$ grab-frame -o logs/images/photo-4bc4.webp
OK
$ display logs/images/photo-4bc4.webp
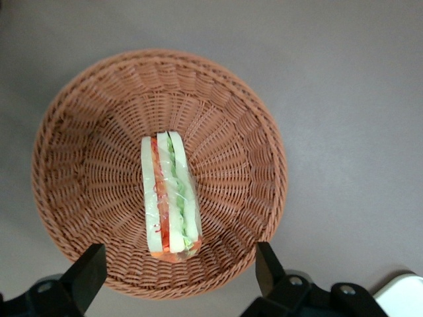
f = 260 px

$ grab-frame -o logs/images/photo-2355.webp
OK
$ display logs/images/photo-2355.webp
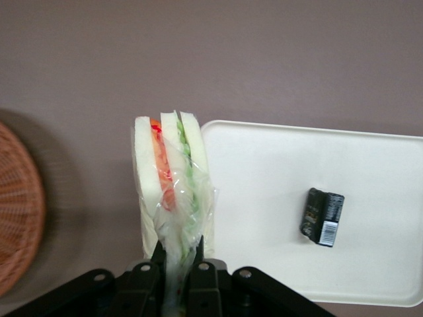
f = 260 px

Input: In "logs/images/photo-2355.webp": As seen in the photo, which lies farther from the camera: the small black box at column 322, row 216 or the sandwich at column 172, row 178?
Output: The small black box lies farther out.
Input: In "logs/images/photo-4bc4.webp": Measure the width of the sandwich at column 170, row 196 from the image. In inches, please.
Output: About 2.0 inches across.
